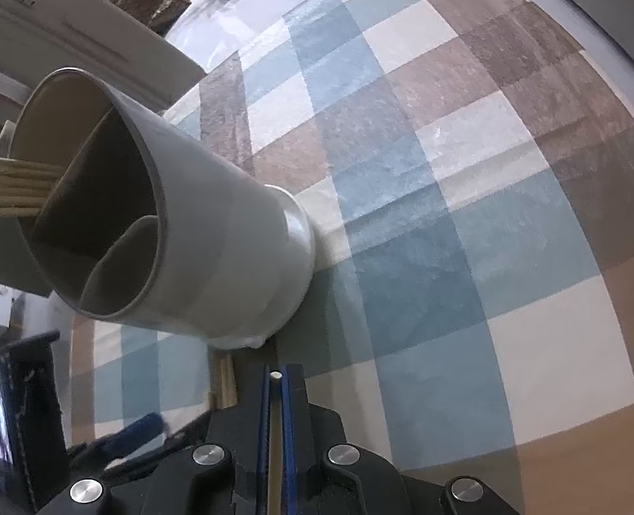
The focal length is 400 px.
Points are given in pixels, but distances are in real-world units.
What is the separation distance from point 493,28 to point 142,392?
398 mm

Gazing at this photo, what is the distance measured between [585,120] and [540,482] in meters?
0.18

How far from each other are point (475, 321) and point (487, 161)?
89mm

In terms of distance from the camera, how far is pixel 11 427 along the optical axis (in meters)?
0.11

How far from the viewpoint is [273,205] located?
22.7 centimetres

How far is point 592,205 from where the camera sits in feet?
0.54

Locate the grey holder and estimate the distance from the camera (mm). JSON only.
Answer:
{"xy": [201, 238], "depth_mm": 172}

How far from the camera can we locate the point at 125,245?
0.579ft

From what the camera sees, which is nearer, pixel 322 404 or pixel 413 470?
pixel 413 470

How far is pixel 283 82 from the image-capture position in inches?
13.00

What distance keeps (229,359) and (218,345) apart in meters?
0.03

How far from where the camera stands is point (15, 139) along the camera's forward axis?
0.574ft

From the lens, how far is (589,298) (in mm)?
154

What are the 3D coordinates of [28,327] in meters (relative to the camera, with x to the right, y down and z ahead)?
(-1.327, 0.319, 1.465)

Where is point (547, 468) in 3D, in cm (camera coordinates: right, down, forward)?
(10.8, 9.3, 13.9)

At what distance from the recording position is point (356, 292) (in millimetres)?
226

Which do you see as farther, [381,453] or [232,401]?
[232,401]

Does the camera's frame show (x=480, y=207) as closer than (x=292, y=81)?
Yes
